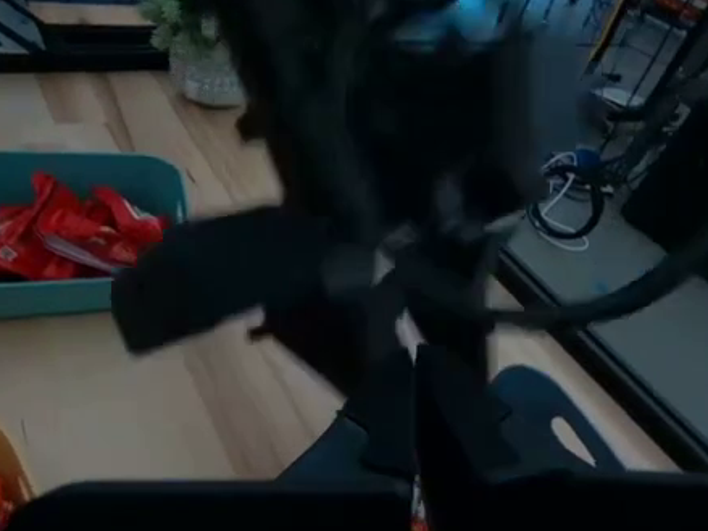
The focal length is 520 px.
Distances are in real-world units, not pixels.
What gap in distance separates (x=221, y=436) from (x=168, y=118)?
356 mm

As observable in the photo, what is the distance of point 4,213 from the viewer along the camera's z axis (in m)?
0.327

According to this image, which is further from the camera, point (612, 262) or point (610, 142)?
point (610, 142)

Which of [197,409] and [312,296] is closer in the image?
[312,296]

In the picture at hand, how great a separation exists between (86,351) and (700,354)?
2.032m

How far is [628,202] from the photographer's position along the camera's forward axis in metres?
2.375

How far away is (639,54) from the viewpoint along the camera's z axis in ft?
10.983

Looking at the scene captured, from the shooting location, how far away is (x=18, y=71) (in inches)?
20.62

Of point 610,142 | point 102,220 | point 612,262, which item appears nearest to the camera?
point 102,220

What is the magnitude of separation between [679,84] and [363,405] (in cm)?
293.2

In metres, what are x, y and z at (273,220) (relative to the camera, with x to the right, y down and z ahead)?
(-0.022, -0.012, 0.146)

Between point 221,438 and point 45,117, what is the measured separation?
36.6 centimetres

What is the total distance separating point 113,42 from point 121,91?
0.258ft

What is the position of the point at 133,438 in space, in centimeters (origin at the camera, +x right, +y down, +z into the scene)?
(-12.2, 9.5, 28.5)

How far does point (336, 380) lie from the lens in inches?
7.32

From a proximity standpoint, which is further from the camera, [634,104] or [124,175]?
[634,104]

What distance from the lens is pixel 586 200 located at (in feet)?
7.707

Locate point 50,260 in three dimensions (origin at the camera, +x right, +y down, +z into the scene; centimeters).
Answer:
(-18.3, -0.3, 31.3)

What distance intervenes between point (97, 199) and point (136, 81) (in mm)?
266

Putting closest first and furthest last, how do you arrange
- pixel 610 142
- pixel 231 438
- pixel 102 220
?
pixel 231 438
pixel 102 220
pixel 610 142

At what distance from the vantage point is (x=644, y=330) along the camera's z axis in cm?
182.6

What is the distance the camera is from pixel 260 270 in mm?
135

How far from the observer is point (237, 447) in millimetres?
295
